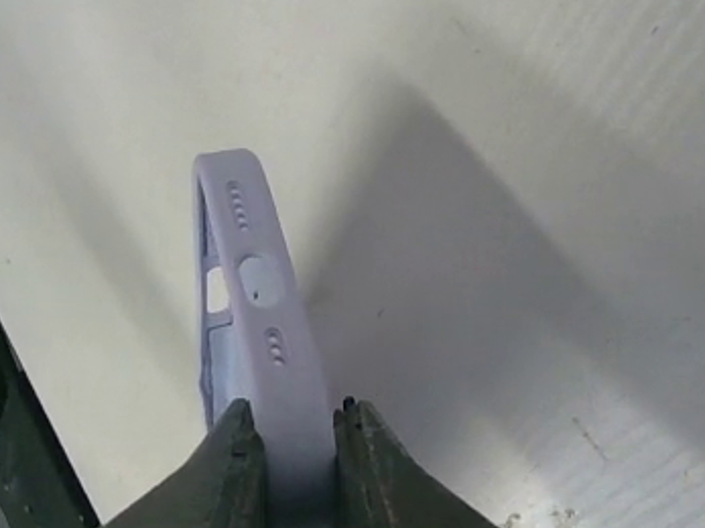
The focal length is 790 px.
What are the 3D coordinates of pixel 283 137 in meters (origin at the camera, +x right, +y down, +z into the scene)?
(-0.019, -0.034, 0.214)

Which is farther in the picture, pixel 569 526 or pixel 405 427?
pixel 405 427

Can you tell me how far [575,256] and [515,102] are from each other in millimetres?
32

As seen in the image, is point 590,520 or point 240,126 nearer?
point 590,520

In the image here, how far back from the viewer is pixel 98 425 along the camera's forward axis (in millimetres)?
354

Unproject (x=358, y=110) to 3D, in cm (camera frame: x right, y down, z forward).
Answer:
(0.1, -3.6, 19.1)

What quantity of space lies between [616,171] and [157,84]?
164 millimetres

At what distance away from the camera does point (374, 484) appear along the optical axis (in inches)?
3.78

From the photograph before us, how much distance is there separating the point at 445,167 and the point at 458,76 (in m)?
0.019

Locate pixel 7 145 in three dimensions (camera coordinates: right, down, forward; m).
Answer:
(-0.165, -0.057, 0.374)

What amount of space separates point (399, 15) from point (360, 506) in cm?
11.9

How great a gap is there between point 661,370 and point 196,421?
0.181 metres

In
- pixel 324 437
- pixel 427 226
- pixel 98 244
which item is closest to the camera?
pixel 324 437

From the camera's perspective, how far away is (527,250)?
161 mm

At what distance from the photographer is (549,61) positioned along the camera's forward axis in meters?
0.151

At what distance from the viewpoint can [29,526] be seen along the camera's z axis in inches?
18.65

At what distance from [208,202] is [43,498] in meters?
0.375

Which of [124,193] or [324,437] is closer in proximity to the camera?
[324,437]

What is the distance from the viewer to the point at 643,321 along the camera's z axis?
0.477 ft

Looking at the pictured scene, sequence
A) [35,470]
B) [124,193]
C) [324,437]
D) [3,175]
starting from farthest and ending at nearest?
[35,470]
[3,175]
[124,193]
[324,437]

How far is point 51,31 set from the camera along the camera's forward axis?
312mm

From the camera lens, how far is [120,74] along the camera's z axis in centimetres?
27.7

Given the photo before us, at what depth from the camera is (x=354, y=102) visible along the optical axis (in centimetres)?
19.2
